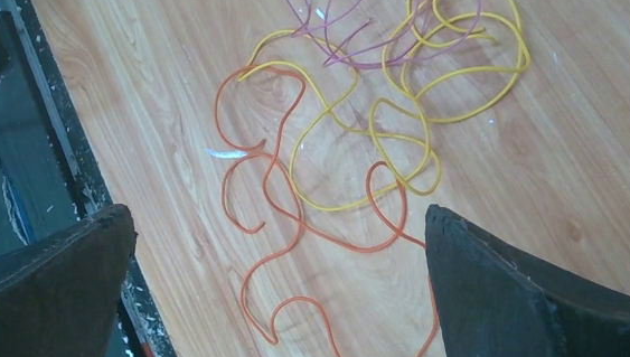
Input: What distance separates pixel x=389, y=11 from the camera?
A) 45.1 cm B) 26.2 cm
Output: B)
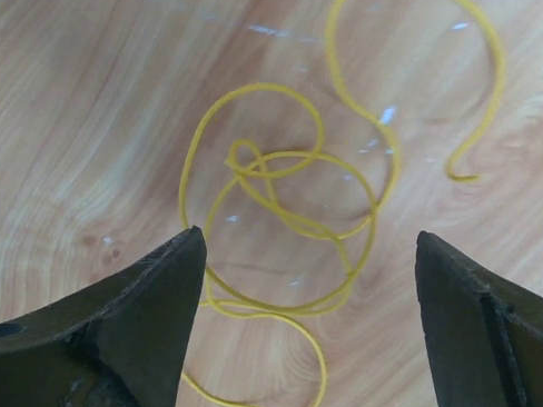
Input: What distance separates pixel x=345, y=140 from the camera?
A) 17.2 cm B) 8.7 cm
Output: A)
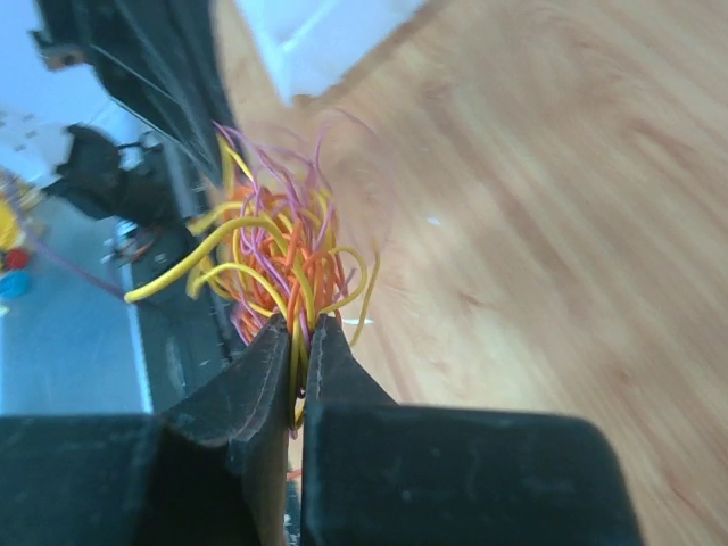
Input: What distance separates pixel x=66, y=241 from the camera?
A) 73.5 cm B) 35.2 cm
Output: A)
